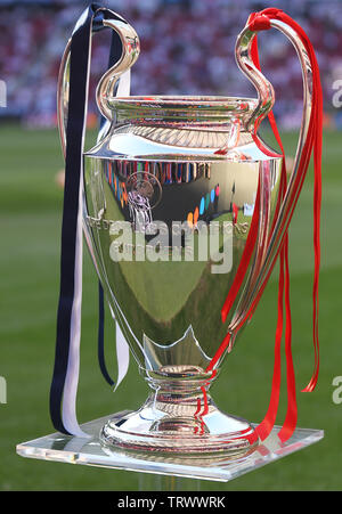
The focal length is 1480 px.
Q1. Check the length of the glass plinth. Answer in metres. Number only.
A1. 0.49

Q2. What's the physical length of the trophy handle @ (254, 124) (metres)? Number only.
A2. 0.51

Q3. So how long's the trophy base (metres)? Number only.
A3. 0.26

Q4. Camera distance of the trophy base (metres)? Number only.
A4. 2.43

